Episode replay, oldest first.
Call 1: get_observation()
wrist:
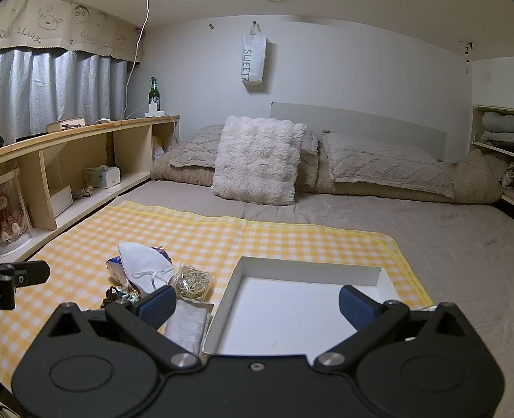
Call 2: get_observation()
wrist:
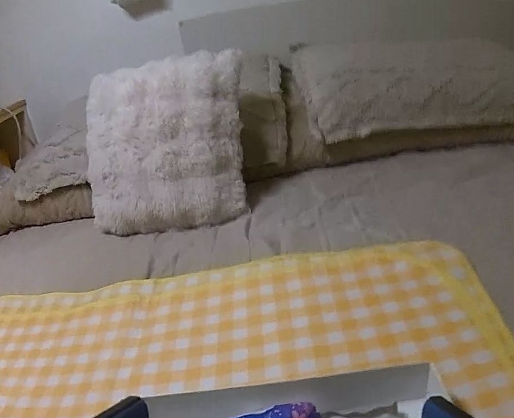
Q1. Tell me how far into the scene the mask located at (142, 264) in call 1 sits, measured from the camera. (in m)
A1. 0.462 m

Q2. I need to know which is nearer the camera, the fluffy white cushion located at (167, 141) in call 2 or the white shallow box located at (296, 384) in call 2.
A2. the white shallow box

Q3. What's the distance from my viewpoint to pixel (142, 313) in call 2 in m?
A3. 0.612 m

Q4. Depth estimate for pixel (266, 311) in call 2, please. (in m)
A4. 0.554 m

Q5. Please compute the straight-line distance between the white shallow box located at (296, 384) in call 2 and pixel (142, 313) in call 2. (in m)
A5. 0.319 m

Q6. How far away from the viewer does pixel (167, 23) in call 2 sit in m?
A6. 1.195 m

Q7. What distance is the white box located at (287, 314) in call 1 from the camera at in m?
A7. 0.432 m

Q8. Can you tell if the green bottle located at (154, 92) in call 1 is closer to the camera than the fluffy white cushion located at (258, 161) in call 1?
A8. no

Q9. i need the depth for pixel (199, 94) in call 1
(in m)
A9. 1.397 m

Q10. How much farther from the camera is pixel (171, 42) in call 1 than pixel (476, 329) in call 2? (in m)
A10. 0.834 m

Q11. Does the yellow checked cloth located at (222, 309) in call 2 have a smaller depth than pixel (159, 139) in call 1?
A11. yes

